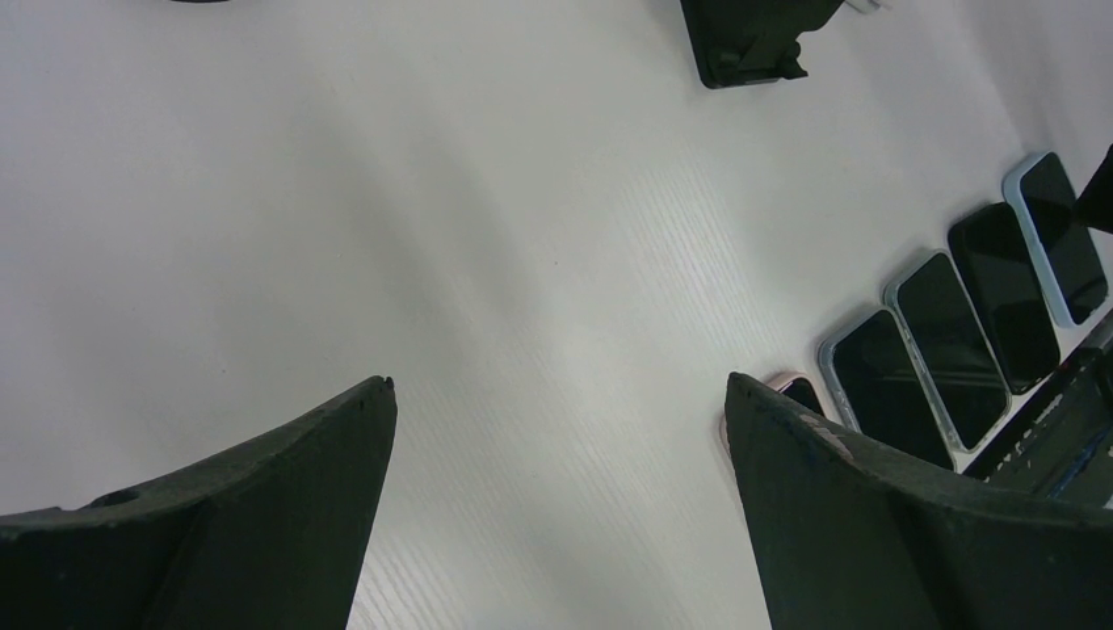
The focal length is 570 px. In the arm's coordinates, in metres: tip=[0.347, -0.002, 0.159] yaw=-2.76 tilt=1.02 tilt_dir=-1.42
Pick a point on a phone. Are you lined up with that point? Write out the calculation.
Phone: at (925, 294)
Going straight down, the gripper lands at: (457, 379)
Offset right in the image: about 0.346 m
Offset up in the image: about 0.057 m
Image right, in the arm's axes = (cos(yaw), sin(yaw)) = (cos(-2.76), sin(-2.76)) = (-0.928, -0.372)
Image up, in the arm's axes = (-sin(yaw), cos(yaw)) = (0.372, -0.928)
Move = offset right * image right + offset up * image up = 0.346 * (-0.928, -0.372) + 0.057 * (0.372, -0.928) = (-0.300, -0.182) m
Target = tip + move = (0.347, -0.002) + (-0.300, -0.182) = (0.047, -0.184) m
Length of the move = sqrt((-0.300)^2 + (-0.182)^2) = 0.351 m
Lined up (within 0.02 m)? 0.351 >= 0.02, so no
